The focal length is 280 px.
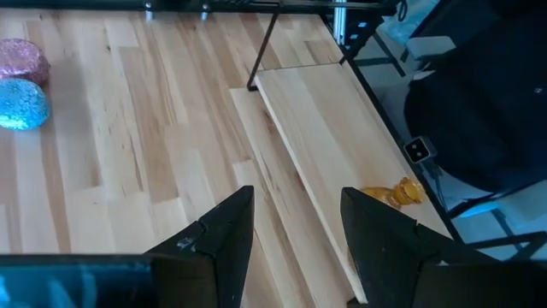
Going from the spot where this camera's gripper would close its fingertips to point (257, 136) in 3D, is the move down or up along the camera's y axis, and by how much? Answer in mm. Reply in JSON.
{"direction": "up", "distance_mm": 54}

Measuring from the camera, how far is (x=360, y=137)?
501 millimetres

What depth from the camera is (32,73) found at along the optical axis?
375 mm

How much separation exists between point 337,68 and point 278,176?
27.2 cm

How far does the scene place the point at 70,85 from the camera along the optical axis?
0.42 m

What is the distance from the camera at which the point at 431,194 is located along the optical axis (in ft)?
1.83

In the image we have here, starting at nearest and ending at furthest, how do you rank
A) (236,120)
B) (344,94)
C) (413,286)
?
(413,286), (236,120), (344,94)

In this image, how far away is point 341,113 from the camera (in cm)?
51.4

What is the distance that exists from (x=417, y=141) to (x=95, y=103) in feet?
1.89

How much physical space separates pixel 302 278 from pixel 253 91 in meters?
0.34

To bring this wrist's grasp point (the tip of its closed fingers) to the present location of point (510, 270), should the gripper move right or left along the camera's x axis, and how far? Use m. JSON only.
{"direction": "right", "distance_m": 0.024}

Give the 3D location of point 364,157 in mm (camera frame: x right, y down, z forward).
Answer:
(155, 2, 481)

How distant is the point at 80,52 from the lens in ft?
1.48

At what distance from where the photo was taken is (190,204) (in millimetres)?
394

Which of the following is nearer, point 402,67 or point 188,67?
point 188,67

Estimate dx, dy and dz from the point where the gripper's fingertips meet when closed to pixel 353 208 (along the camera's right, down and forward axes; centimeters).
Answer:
(1.6, -0.2, -1.7)

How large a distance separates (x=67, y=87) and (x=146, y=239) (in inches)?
10.43

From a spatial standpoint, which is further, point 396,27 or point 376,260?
point 396,27

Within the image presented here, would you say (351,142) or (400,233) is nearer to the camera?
(400,233)

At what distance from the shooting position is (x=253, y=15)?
64.0cm

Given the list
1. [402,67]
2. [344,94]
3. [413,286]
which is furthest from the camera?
[402,67]

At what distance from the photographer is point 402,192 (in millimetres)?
361

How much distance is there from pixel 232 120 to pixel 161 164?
0.14m

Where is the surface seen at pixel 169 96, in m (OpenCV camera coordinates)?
(-0.179, -0.102, 0.466)

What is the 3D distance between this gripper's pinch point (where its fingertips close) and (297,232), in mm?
336

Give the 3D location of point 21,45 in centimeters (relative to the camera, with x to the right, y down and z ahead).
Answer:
(-34.9, -15.2, 37.7)

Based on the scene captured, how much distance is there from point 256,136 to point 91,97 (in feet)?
0.86
